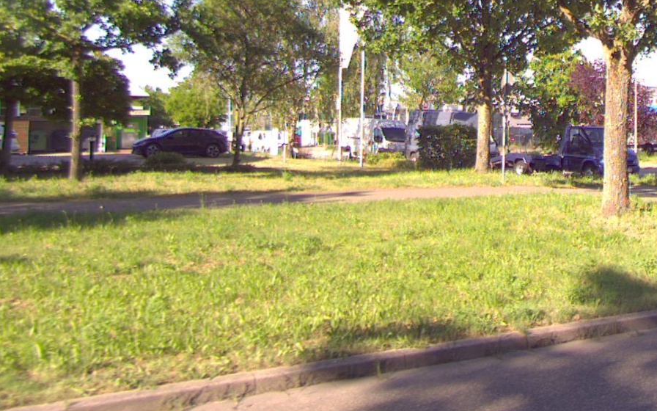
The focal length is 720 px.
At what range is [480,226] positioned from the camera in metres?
9.62

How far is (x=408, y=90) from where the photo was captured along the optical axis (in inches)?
2147

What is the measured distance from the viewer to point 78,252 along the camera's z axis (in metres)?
9.00

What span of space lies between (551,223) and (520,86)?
36.9m

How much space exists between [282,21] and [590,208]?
41.0 feet

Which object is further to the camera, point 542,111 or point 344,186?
point 542,111

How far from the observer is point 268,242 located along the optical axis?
30.8 feet

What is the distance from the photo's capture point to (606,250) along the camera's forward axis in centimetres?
823

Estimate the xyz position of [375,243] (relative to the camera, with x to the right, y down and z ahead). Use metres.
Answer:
(0.61, 0.46, 9.30)

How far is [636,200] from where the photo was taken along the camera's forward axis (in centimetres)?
1306

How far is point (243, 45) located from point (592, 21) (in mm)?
12513

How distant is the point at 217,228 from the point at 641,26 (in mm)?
7619

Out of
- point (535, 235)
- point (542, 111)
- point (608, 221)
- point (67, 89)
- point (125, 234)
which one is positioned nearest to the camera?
point (535, 235)

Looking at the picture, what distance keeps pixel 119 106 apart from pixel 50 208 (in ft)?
27.8

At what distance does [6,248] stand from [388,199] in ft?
21.2

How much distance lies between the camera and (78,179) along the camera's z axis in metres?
16.7

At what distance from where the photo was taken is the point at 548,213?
11.6m

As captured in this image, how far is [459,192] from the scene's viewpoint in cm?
1414

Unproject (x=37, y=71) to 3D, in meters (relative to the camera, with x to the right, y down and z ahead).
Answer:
(-6.98, -3.23, 19.29)

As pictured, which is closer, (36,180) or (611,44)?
(611,44)

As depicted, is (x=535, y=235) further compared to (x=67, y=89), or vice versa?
(x=67, y=89)

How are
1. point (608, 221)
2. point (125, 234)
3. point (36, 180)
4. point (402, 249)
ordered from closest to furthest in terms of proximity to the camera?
point (402, 249) → point (125, 234) → point (608, 221) → point (36, 180)

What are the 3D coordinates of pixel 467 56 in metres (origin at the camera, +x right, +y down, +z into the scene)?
(4.10, -4.19, 20.86)
